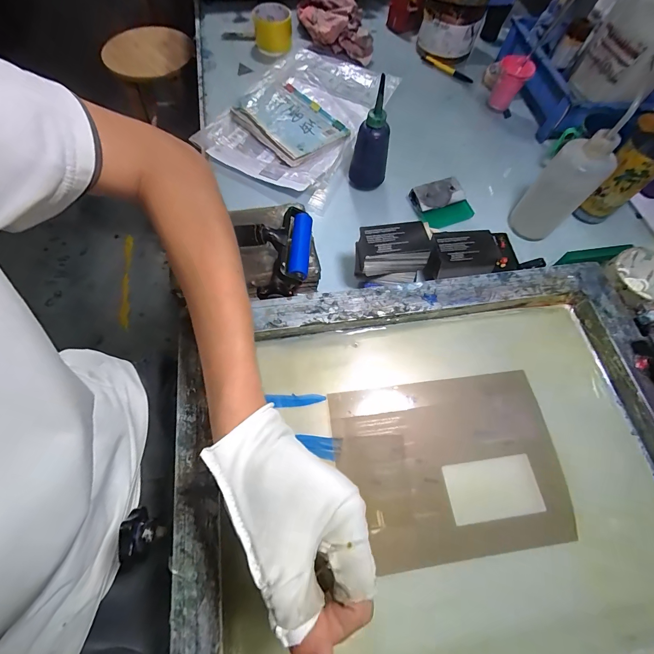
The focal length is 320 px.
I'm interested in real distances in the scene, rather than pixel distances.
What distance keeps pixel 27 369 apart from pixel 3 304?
0.161ft

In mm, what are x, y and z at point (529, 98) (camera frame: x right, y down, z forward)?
(418, -471, 657)

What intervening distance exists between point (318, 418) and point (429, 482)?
124mm

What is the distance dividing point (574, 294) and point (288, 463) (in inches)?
15.01

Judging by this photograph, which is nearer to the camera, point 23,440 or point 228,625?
point 23,440

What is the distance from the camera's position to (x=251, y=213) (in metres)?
0.491

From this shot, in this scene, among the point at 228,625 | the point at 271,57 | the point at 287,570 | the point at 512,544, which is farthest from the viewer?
the point at 271,57

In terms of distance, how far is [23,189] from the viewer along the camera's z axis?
19.9 cm

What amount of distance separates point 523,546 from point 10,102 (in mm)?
507

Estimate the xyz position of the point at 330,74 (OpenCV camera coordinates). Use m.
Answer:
(0.009, -0.598, 0.755)

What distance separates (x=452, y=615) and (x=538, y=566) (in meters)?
0.089

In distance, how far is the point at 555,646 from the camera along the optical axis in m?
0.257

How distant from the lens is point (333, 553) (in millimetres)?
177

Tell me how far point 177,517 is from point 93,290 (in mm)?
1439

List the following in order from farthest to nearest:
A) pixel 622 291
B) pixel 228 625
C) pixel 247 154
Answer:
pixel 247 154 > pixel 622 291 > pixel 228 625

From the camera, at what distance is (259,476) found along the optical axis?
0.187 m

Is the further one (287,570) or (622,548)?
(622,548)

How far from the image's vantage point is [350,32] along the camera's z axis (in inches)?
30.56

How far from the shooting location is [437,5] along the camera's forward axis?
0.749 metres

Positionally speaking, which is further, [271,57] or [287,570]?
[271,57]

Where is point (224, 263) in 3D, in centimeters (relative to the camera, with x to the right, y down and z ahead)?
(-8.4, -5.2, 26.2)

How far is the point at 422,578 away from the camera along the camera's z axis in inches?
10.89

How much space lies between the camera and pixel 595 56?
584 millimetres
